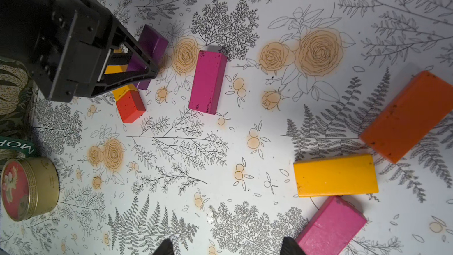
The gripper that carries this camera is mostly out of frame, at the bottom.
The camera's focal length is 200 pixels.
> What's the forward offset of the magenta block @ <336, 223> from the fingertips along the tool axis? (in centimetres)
The fingertips would draw even with the magenta block @ <336, 223> after a forward move of 5.6 centimetres.
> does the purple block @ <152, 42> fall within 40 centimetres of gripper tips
Yes.
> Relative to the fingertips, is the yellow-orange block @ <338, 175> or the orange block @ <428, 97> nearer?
Of the yellow-orange block @ <338, 175> and the orange block @ <428, 97>, the manipulator's fingertips sit nearer to the yellow-orange block.
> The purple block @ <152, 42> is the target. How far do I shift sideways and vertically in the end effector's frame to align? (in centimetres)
In gripper coordinates, pointing the fingers straight at the purple block @ <152, 42> calls for a shift of 8.0 centimetres to the left and 7.9 centimetres up.
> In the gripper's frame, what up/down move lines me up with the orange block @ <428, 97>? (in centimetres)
The up/down move of the end effector in its own frame that lines it up with the orange block @ <428, 97> is 4.9 centimetres up.
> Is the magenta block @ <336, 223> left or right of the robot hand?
Measured against the claw, the magenta block @ <336, 223> lies right.
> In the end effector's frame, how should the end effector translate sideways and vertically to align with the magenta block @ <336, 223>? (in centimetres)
To line the gripper up with the magenta block @ <336, 223> in its own frame, it should move 9.2 centimetres to the right and 4.5 centimetres down.
